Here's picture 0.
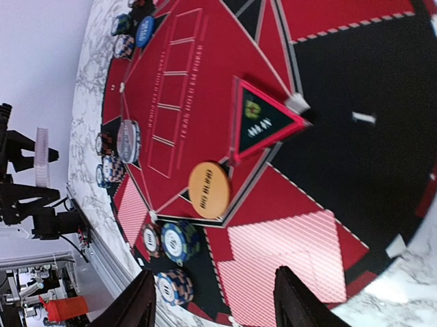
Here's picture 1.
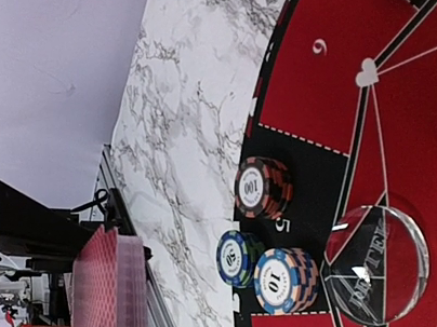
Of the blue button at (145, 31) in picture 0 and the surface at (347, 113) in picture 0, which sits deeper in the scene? blue button at (145, 31) in picture 0
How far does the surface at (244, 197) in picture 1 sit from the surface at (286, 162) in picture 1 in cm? 4
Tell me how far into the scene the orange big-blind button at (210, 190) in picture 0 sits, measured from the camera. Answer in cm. 20
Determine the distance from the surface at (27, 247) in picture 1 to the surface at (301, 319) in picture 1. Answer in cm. 17
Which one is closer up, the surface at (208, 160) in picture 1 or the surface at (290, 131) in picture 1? surface at (290, 131) in picture 1
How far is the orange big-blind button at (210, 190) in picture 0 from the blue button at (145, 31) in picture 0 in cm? 24
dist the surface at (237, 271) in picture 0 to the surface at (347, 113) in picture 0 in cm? 15
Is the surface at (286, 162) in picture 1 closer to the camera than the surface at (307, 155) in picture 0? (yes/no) No
